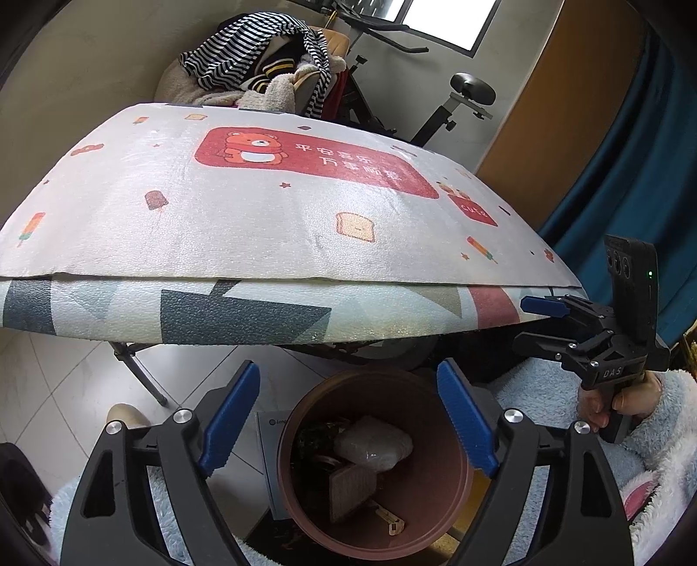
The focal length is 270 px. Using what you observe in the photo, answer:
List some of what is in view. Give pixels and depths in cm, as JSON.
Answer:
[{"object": "exercise bike", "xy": [461, 100], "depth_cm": 82.6}, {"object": "cartoon-print foam mat", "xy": [270, 217], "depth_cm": 22.9}, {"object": "round brown bin", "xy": [440, 500], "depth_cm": 26.9}]

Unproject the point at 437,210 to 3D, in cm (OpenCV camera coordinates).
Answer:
(13.3, -11.5, 36.4)

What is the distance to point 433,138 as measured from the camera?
3.844ft

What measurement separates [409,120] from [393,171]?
1.046 metres

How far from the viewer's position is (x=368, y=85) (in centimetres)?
114.8

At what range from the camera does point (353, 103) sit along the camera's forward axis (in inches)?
40.68

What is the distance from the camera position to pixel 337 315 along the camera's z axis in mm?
189

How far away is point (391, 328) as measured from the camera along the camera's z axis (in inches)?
7.97

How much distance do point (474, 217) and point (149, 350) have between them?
792 millimetres

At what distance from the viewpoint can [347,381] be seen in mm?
327

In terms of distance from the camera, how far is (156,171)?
226 millimetres

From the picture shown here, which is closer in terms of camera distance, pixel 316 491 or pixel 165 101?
pixel 316 491

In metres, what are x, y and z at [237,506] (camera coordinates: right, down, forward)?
(-0.229, 0.455, 0.390)

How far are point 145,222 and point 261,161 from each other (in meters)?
0.175

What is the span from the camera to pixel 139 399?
1.488ft

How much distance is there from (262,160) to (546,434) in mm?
369

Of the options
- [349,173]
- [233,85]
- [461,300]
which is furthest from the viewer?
[233,85]

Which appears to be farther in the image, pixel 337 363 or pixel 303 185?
pixel 337 363
